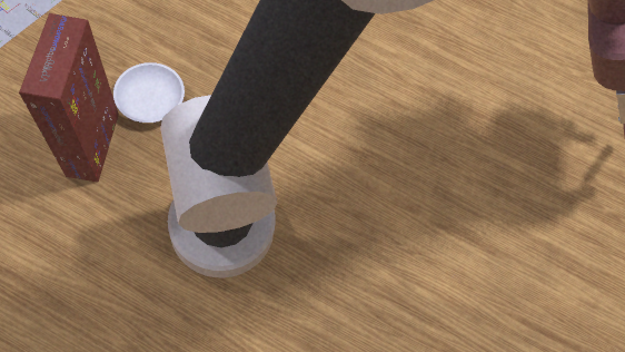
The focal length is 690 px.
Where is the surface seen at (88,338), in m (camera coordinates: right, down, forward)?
(-0.233, 0.168, 0.726)

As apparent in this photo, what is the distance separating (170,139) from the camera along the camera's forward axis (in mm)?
613

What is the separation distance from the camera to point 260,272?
771 mm

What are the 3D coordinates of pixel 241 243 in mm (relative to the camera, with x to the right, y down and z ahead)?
(-76, 72, 746)

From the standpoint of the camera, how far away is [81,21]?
662mm

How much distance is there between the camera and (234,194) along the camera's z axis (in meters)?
0.579

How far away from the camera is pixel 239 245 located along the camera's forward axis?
0.745m

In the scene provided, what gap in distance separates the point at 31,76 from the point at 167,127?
0.136 meters

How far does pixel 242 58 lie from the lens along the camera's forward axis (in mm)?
477

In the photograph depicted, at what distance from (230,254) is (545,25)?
1.796ft

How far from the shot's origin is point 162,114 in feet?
2.737

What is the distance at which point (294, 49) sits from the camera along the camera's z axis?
1.442 feet

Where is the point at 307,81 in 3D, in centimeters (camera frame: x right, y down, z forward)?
(-0.4, -6.4, 46.9)

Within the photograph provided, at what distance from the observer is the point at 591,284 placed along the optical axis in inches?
31.56
